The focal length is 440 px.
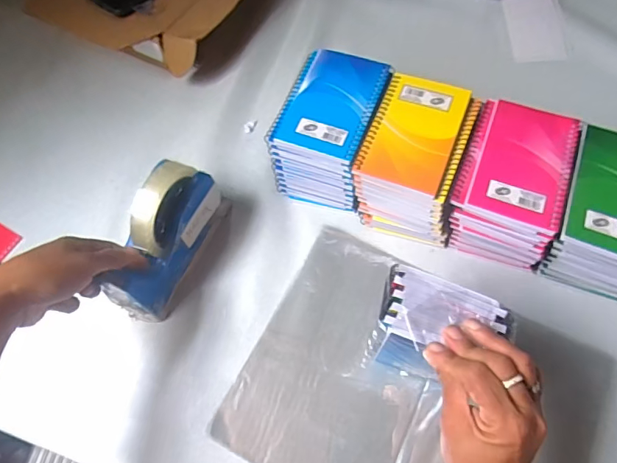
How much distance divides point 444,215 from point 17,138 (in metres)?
0.55

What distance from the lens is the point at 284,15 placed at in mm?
640

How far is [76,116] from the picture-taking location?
58.9 cm

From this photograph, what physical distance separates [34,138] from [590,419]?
28.27 inches

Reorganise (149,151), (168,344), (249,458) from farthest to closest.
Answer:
(149,151) → (168,344) → (249,458)

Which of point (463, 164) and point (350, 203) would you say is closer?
point (463, 164)

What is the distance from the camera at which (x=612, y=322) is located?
0.46 meters

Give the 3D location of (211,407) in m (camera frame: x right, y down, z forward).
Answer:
(-0.097, 0.175, 0.440)

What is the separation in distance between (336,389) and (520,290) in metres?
0.23

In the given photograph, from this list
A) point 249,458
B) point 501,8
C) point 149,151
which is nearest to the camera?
point 249,458

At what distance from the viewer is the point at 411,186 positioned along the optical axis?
408 millimetres

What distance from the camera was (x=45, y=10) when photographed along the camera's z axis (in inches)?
23.22

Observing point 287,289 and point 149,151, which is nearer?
point 287,289

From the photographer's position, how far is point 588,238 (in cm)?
38.6

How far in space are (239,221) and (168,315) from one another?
0.437 feet

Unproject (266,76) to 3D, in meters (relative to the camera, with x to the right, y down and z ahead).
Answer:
(-0.058, -0.214, 0.607)

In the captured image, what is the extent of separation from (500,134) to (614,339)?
24.1cm

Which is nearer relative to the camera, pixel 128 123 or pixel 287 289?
pixel 287 289

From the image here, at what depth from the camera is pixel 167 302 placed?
1.574 feet

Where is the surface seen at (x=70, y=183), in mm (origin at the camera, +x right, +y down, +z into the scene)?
(-308, -61, 568)

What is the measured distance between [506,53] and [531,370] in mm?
487

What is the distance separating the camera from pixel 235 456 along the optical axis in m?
0.42

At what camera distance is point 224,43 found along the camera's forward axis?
2.062 feet
